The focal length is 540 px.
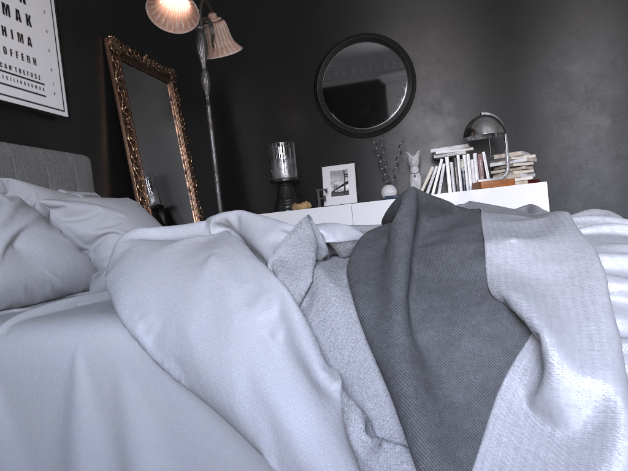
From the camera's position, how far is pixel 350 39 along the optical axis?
15.9ft

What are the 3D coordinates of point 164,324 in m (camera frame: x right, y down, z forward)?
(-0.34, 0.18, 1.23)

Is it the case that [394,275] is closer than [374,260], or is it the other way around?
[394,275]

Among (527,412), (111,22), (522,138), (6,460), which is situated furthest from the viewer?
(522,138)

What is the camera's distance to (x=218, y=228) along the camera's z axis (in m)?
1.65

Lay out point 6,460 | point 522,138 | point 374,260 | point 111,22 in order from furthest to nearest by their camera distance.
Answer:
point 522,138
point 111,22
point 6,460
point 374,260

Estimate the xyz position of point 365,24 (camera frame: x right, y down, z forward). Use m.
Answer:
(0.47, -1.99, 4.88)

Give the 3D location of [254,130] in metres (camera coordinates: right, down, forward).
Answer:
(-0.56, -1.10, 5.16)

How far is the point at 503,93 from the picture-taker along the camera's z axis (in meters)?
4.67

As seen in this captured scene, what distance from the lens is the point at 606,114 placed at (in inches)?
178

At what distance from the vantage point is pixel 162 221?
4.01 meters

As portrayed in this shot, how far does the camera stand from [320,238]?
1488 mm

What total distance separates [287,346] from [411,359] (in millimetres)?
262

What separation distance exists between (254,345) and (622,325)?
677 mm

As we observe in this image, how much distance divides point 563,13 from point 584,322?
448cm

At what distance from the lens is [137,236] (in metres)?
1.60

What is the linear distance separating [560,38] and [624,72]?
1.91 feet

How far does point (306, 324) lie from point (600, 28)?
458cm

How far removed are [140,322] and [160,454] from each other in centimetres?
31

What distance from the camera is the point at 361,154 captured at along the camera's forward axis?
496 centimetres

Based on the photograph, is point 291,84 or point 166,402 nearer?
point 166,402

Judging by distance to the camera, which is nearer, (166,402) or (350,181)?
(166,402)

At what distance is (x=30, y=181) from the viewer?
2.67 metres
